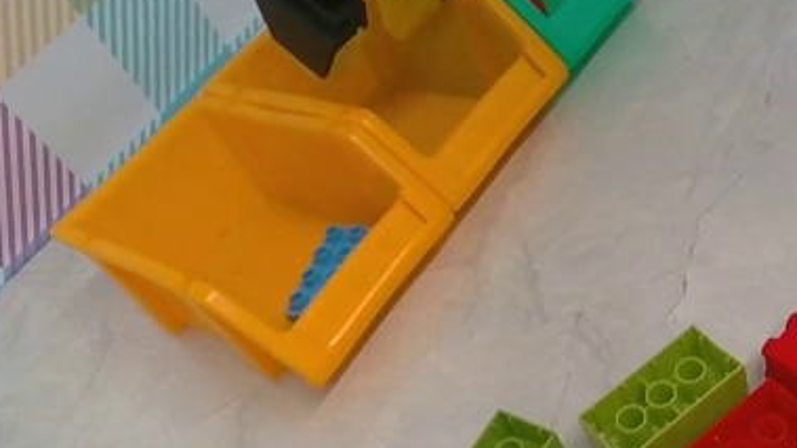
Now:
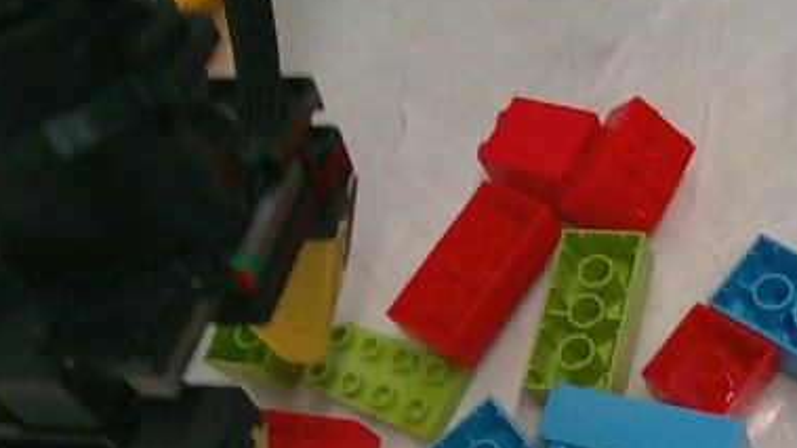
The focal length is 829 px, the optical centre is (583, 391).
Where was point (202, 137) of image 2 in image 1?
moved
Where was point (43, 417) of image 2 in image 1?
moved
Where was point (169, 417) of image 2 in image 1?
moved
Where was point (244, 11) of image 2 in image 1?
moved
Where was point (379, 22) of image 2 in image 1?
[678, 184]
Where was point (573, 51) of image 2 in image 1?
out of view
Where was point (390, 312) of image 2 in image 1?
out of view
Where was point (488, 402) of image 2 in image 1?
out of view
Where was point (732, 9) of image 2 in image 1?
out of view
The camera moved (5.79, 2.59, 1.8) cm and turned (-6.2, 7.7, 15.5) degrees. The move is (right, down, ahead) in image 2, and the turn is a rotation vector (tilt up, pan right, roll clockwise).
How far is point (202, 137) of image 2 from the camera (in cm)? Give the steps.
Match in image 1: it moved, so can't triangulate
Estimated depth: about 17.5 cm
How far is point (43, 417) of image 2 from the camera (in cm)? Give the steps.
Match in image 1: it moved, so can't triangulate
Estimated depth: about 17.7 cm
